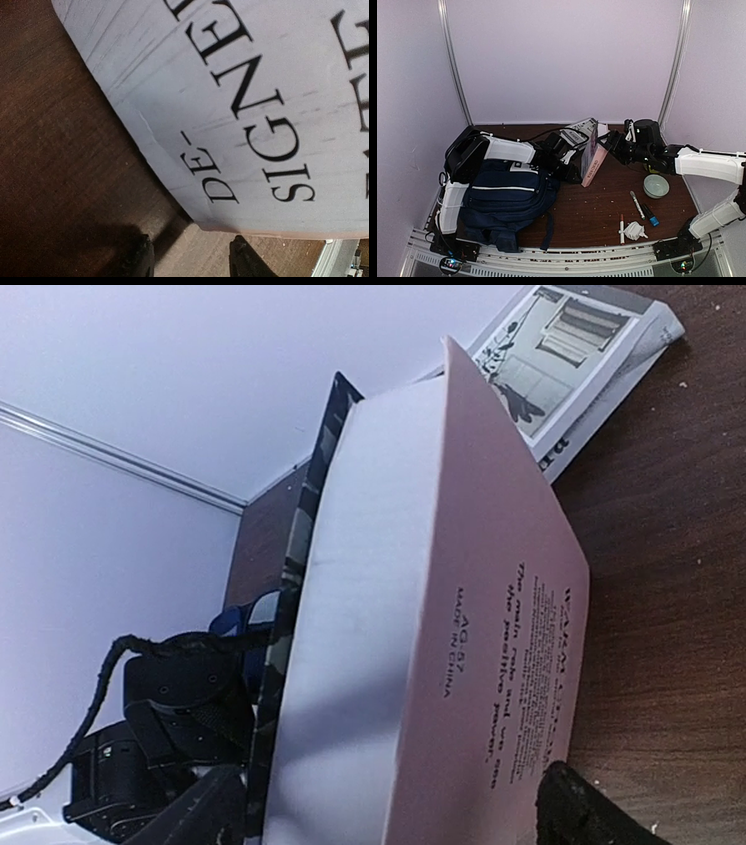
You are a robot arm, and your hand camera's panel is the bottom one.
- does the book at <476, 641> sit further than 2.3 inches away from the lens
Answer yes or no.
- yes
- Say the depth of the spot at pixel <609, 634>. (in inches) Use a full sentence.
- The spot at pixel <609, 634> is at a depth of 9.4 inches.
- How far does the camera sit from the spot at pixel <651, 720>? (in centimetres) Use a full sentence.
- The range from the camera to the spot at pixel <651, 720> is 19.9 centimetres.
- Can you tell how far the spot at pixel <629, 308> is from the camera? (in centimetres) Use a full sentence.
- The spot at pixel <629, 308> lies at roughly 24.6 centimetres from the camera.
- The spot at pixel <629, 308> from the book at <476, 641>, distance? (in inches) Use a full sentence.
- The estimated distance from the book at <476, 641> to the spot at pixel <629, 308> is 12.0 inches.
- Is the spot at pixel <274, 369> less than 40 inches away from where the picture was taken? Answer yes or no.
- yes
